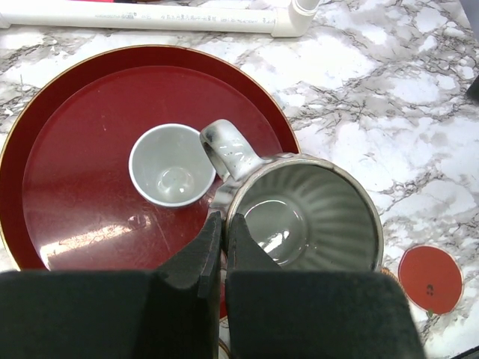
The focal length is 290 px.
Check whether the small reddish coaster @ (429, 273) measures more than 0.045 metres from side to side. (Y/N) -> Y
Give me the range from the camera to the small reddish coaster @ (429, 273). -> 35.6 centimetres or so.
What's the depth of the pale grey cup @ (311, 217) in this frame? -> About 18.8 centimetres.
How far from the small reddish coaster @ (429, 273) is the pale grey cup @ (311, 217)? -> ~26.6 centimetres
